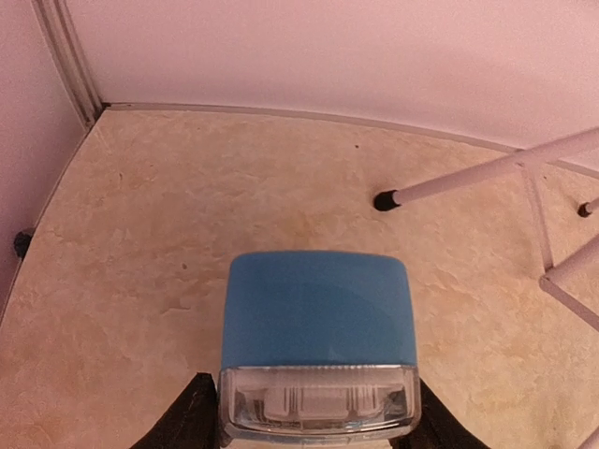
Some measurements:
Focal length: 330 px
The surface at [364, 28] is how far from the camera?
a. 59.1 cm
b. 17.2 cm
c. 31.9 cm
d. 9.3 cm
c
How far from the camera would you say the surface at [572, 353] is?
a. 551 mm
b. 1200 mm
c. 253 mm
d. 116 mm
c
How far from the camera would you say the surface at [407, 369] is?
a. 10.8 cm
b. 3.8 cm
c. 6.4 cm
c
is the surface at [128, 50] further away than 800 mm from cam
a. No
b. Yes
a
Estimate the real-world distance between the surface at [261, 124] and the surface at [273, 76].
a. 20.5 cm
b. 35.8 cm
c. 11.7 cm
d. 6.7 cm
d
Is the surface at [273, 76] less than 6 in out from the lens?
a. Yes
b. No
b
